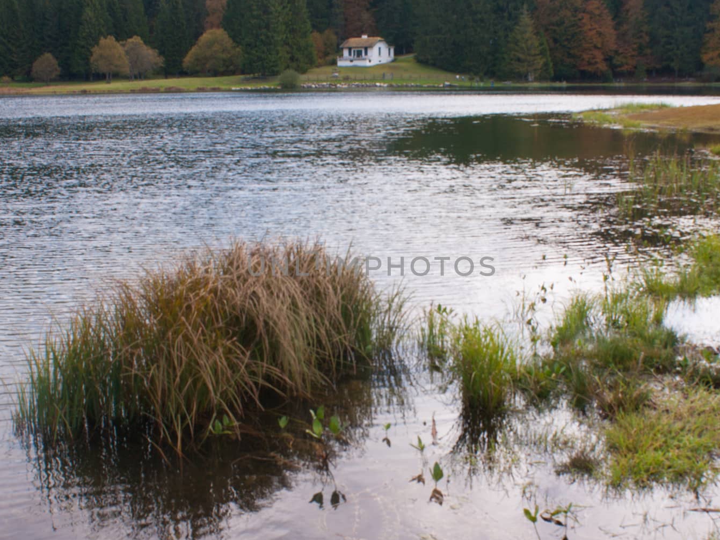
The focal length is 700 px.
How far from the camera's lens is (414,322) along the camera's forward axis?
8.52 metres

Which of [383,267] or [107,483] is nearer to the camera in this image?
[107,483]

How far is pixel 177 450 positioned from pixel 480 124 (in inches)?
1613

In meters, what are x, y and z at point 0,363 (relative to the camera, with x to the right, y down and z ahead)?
(-4.20, 1.09, 8.23)

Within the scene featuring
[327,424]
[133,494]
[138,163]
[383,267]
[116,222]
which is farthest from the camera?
[138,163]

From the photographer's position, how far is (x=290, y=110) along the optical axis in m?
59.5

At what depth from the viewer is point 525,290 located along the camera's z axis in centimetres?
1060

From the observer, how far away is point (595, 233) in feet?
47.6

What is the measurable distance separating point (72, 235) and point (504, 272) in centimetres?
966

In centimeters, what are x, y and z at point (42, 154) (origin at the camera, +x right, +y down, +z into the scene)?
(-1445, -527, 3195)

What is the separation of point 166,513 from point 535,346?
436 cm

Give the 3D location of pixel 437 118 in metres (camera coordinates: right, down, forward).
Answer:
(5.59, -10.88, 49.90)

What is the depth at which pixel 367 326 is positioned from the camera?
7884 mm

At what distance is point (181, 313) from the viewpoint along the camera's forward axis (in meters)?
6.24

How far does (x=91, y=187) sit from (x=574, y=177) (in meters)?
15.7

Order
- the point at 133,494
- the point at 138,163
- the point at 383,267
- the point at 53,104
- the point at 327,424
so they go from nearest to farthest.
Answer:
the point at 133,494 < the point at 327,424 < the point at 383,267 < the point at 138,163 < the point at 53,104

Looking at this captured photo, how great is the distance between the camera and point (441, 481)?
5.55 meters

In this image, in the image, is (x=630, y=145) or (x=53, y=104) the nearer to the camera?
(x=630, y=145)

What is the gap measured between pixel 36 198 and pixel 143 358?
657 inches

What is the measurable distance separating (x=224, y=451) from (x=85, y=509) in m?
1.19

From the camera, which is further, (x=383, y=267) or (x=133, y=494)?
(x=383, y=267)

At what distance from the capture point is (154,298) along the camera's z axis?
21.8ft

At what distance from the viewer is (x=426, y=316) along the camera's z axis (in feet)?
28.9
